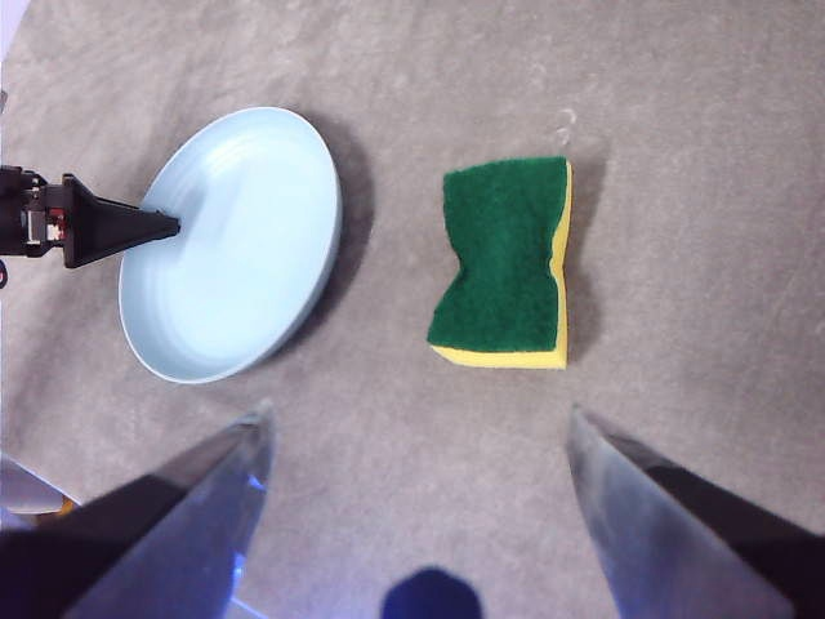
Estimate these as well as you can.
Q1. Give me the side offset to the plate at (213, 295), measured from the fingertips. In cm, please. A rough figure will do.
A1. It comes to 15 cm to the left.

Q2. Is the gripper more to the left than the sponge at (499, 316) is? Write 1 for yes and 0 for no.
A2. 1

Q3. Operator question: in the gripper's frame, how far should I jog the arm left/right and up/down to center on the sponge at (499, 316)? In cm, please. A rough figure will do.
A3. You'd move 4 cm to the right and 3 cm down.

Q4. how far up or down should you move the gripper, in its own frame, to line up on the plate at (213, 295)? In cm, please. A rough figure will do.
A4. In the end effector's frame, the vertical correction needed to align with the plate at (213, 295) is 7 cm down.

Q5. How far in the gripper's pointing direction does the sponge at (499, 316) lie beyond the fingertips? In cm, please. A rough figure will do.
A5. About 14 cm, forward only.

